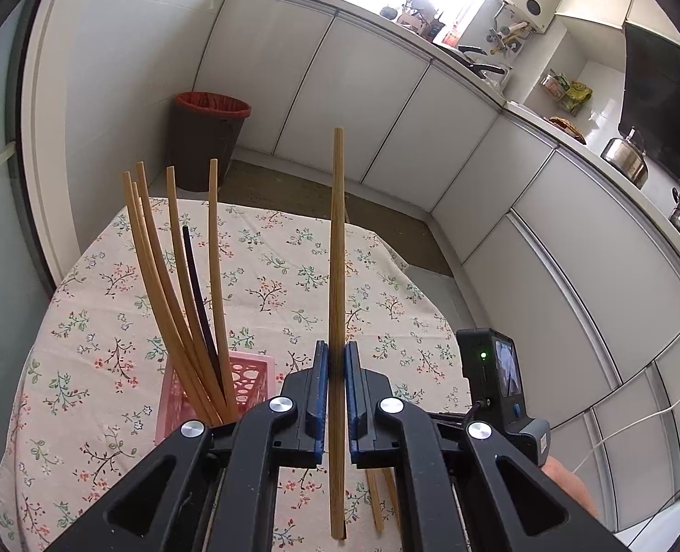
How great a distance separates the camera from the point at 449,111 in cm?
96.8

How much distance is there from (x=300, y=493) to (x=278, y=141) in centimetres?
112.1

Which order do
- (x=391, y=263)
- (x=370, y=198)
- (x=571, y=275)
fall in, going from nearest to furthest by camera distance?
(x=391, y=263), (x=571, y=275), (x=370, y=198)

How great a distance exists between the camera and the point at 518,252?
837 mm

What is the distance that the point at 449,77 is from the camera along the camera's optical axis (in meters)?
0.858

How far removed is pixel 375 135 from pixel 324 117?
0.217 m

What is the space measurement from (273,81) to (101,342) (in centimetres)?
99.4

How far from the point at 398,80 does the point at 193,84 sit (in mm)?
774

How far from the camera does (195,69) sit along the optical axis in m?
0.711

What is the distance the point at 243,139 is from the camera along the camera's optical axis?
0.992 meters

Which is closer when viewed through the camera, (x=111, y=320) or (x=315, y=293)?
(x=111, y=320)

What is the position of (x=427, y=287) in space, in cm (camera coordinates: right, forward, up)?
(32.9, 103.3, -4.1)

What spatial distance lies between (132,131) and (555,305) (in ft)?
4.157

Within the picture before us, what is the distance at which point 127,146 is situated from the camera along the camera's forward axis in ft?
1.668

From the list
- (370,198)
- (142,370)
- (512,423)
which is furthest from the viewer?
(370,198)

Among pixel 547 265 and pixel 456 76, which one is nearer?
pixel 547 265

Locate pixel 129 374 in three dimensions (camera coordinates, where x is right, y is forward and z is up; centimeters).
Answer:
(-20.9, 21.1, -9.6)

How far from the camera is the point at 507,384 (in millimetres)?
175

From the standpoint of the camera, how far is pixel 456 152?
1.109m

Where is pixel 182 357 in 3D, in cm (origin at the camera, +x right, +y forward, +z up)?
(-9.7, 15.0, -5.0)

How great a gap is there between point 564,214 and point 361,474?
909 millimetres

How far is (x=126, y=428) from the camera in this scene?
17.5cm

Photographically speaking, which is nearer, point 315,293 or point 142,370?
point 142,370
